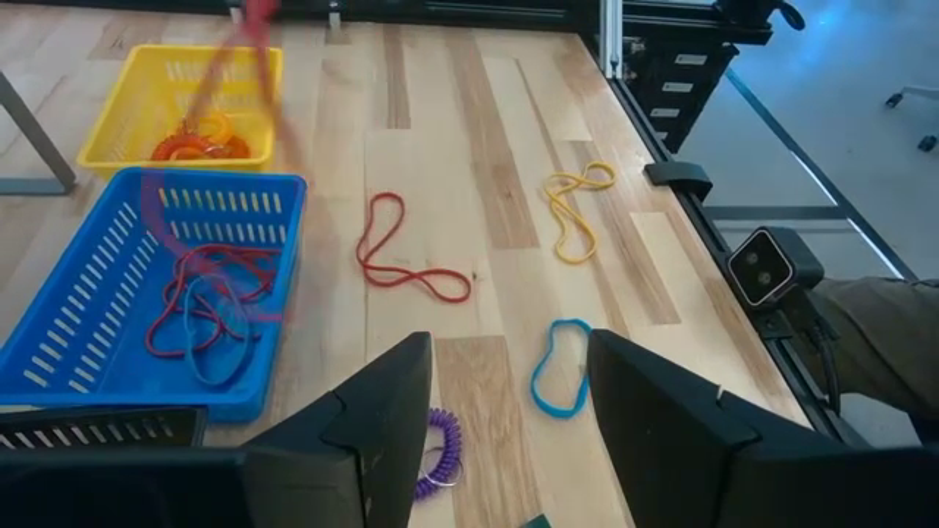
Determine the left-right offset of the yellow basket seen at (185, 101) from the fingertips. (in cm) left by 25.8 cm
how far ahead along the gripper direction is the yellow basket seen at (185, 101)
(in cm) approx. 33.2 cm
Based on the wrist camera, what up or down move of the end effector aligns it with the yellow basket seen at (185, 101) in cm? up by 5.2 cm
